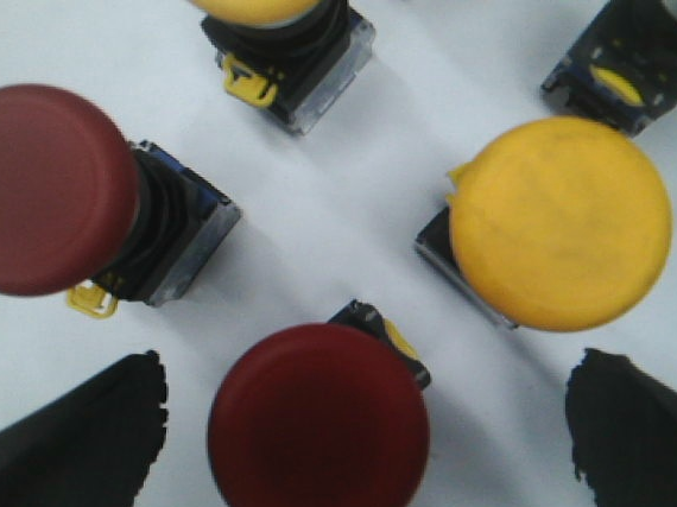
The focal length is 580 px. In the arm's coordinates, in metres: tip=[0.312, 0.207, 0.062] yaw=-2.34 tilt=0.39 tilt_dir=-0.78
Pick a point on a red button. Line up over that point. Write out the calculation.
Red button: at (320, 433)
Where the gripper would land: (368, 427)
Offset right in the image ≈ -0.009 m
Offset up in the image ≈ 0.004 m
Image right, in the arm's axes = (cos(yaw), sin(yaw)) = (cos(-2.34), sin(-2.34)) = (-0.696, -0.718)
Image up, in the arm's axes = (-sin(yaw), cos(yaw)) = (0.718, -0.696)
Move = offset right × image right + offset up × image up = -0.009 × (-0.696, -0.718) + 0.004 × (0.718, -0.696) = (0.009, 0.004) m
Target = tip + move = (0.312, 0.207) + (0.009, 0.004) = (0.321, 0.211) m
Length of the move = √(0.009² + 0.004²) = 0.010 m
Lined up before the move (within 0.02 m)? 0.010 < 0.02, so yes
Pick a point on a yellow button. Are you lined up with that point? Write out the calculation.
Yellow button: at (561, 207)
Where the gripper would land: (368, 427)
Offset right in the image ≈ 0.031 m
Offset up in the image ≈ 0.043 m
Image right, in the arm's axes = (cos(yaw), sin(yaw)) = (cos(-2.34), sin(-2.34)) = (-0.696, -0.718)
Image up, in the arm's axes = (-sin(yaw), cos(yaw)) = (0.718, -0.696)
Move = offset right × image right + offset up × image up = 0.031 × (-0.696, -0.718) + 0.043 × (0.718, -0.696) = (0.009, -0.052) m
Target = tip + move = (0.312, 0.207) + (0.009, -0.052) = (0.321, 0.155) m
Length of the move = √(0.009² + (-0.052)²) = 0.053 m
Lined up (within 0.02 m)? 0.053 ≥ 0.02, so no
